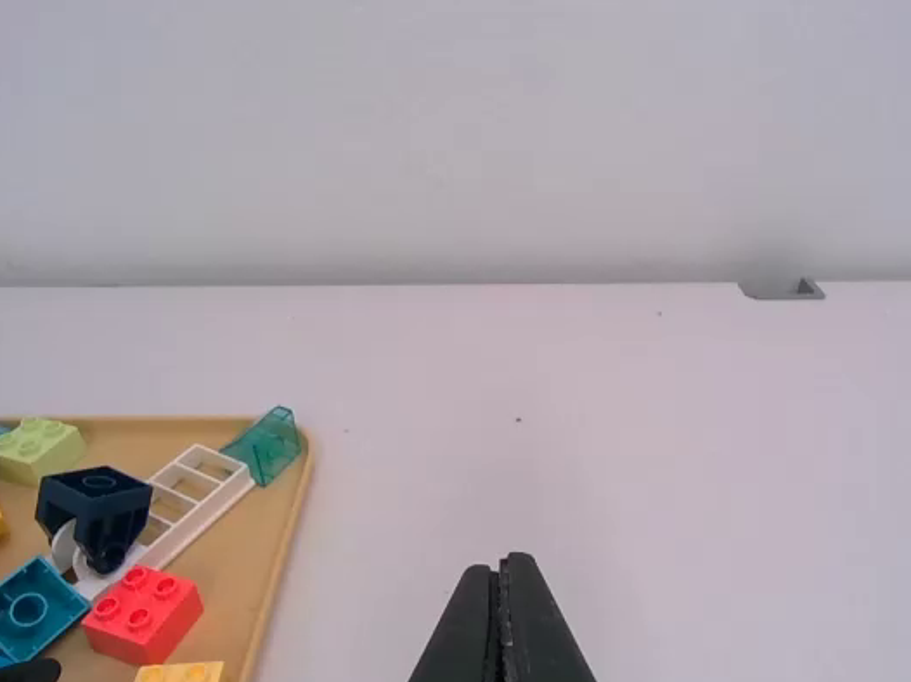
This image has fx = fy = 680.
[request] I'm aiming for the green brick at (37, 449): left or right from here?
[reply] left
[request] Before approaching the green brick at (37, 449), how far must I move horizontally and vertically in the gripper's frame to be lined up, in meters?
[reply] left 0.245, down 0.131
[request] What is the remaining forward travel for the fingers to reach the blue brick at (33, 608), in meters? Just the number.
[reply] 0.133
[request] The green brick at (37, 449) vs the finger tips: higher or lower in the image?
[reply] higher
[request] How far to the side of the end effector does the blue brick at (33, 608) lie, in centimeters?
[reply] left 19.3
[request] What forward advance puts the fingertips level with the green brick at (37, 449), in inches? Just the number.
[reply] 8.9
